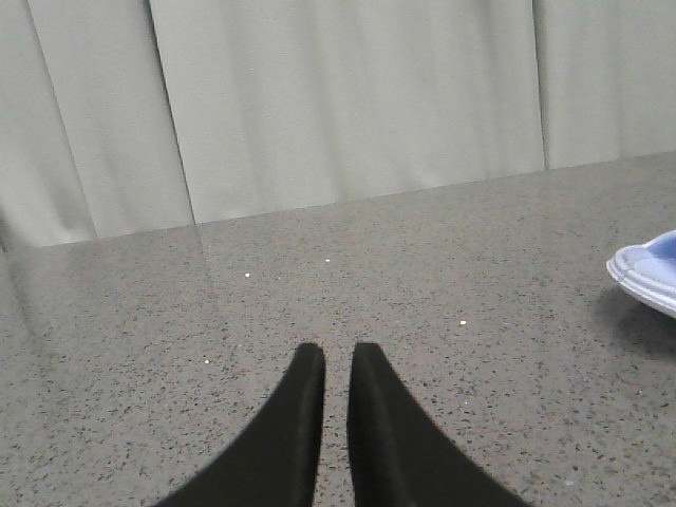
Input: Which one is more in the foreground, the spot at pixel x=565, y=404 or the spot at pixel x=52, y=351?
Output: The spot at pixel x=565, y=404.
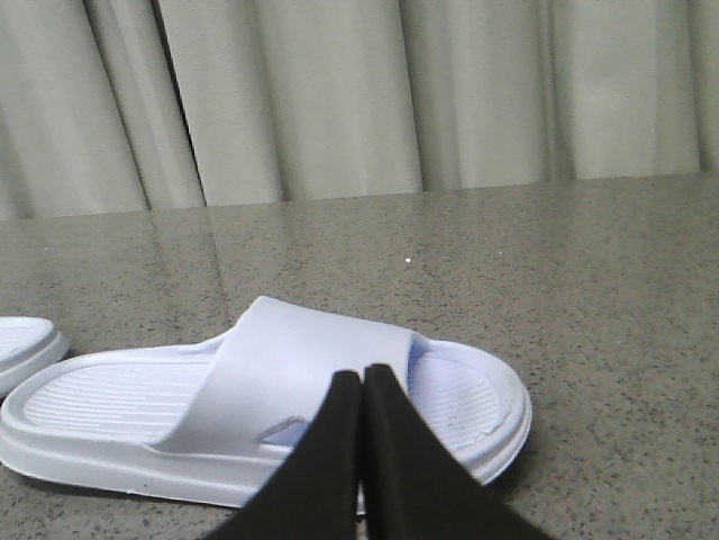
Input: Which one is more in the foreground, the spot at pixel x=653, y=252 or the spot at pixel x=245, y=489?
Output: The spot at pixel x=245, y=489.
